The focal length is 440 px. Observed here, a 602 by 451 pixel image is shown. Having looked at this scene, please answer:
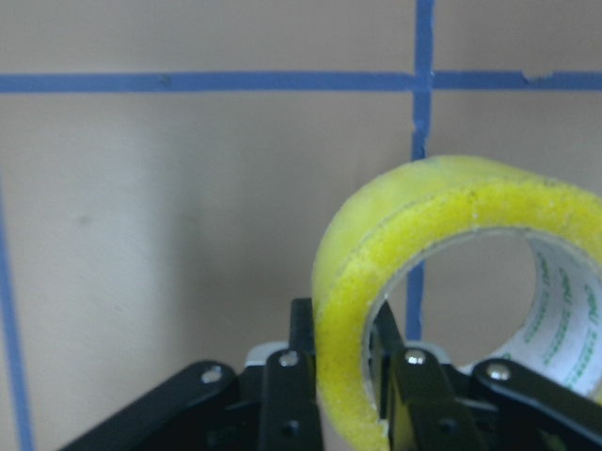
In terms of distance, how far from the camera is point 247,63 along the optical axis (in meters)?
0.231

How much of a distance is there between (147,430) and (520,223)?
0.107m

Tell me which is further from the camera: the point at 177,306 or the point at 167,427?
the point at 177,306

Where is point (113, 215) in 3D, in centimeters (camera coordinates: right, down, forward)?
(-10.8, -0.5, 24.4)

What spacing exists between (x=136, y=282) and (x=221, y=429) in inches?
6.58

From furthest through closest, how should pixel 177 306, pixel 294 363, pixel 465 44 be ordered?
pixel 177 306
pixel 465 44
pixel 294 363

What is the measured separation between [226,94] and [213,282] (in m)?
0.104

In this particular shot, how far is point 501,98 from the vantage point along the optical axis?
0.776ft

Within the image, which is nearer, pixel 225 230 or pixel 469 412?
pixel 469 412

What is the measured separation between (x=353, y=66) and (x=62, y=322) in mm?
219

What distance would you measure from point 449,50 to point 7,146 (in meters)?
0.242

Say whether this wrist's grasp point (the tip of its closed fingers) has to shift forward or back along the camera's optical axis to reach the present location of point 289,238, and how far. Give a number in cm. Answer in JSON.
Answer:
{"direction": "forward", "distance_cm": 8.8}

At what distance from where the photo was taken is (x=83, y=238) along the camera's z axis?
0.246 metres

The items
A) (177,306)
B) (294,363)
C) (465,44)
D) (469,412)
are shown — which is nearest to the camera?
(469,412)

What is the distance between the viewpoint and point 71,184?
0.790 ft

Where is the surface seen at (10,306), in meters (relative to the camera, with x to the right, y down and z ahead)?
(-0.171, 0.048, 0.252)

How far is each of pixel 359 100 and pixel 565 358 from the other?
0.503 feet

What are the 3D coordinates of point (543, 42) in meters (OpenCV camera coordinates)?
(0.124, -0.096, 0.232)

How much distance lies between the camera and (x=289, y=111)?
0.774ft

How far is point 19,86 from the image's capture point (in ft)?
0.760

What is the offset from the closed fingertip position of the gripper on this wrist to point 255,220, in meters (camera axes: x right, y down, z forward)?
(-0.041, -0.041, 0.086)

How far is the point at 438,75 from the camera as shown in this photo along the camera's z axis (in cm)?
23.4

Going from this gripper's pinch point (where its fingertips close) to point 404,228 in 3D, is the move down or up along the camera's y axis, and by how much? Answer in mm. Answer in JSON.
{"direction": "up", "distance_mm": 37}

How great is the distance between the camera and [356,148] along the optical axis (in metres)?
0.240

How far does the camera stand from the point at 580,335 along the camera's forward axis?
15.7cm

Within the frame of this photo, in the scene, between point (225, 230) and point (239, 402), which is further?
point (225, 230)

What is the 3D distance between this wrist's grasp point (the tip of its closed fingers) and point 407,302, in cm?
10.5
